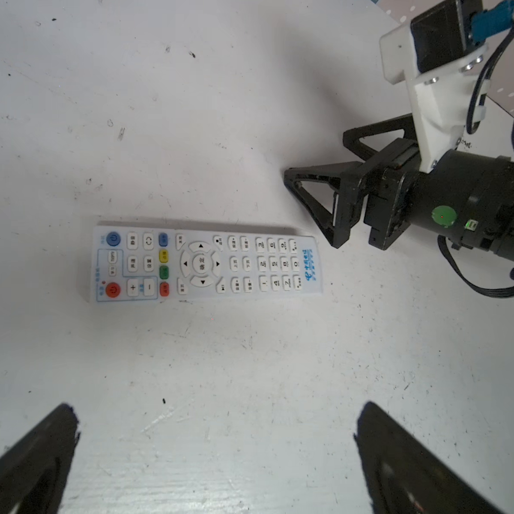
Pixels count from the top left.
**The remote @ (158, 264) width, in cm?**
5.0

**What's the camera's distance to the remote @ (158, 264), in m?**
0.212

